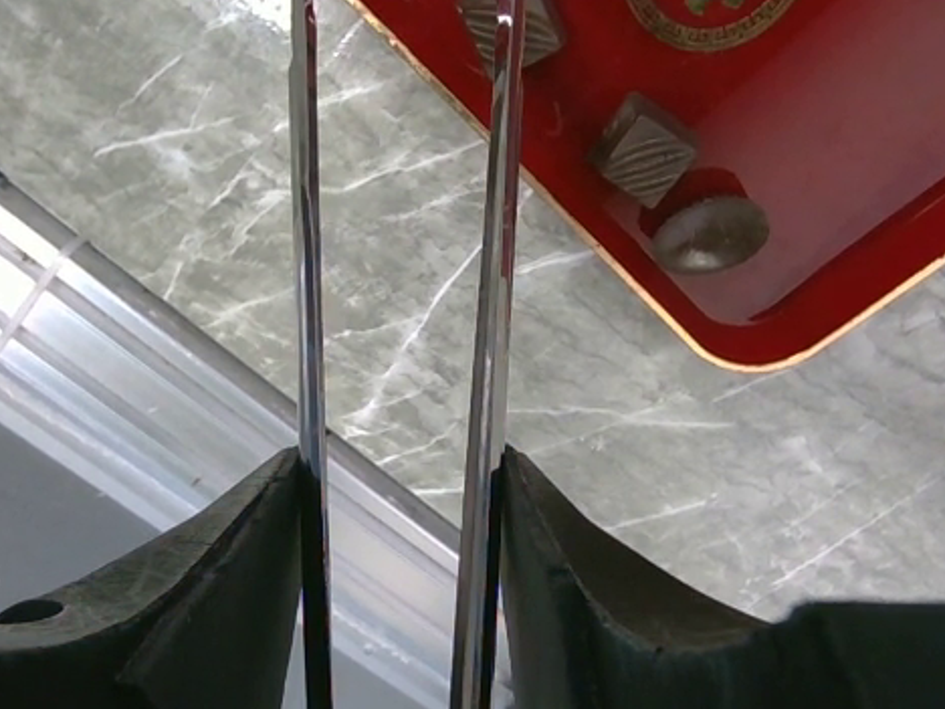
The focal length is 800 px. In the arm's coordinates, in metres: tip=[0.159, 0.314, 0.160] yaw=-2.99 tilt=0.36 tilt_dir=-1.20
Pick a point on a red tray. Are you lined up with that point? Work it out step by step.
Red tray: pixel (851, 45)
Spot straight below the gripper: (453, 211)
Gap right in the image ≈ 0.121 m
Gap up in the image ≈ 0.056 m
Image right, in the arm's axes = (cos(yaw), sin(yaw)) = (cos(-2.99), sin(-2.99)) = (-0.989, -0.151)
Image up, in the arm's axes = (-sin(yaw), cos(yaw)) = (0.151, -0.989)
Move = gap right × image right + gap up × image up = 0.121 × (-0.989, -0.151) + 0.056 × (0.151, -0.989) = (-0.111, -0.074) m
Target = tip + move = (0.159, 0.314) + (-0.111, -0.074) = (0.048, 0.240) m
Length of the move = √((-0.111)² + (-0.074)²) = 0.133 m
Lined up (within 0.02 m)? 0.133 ≥ 0.02, so no
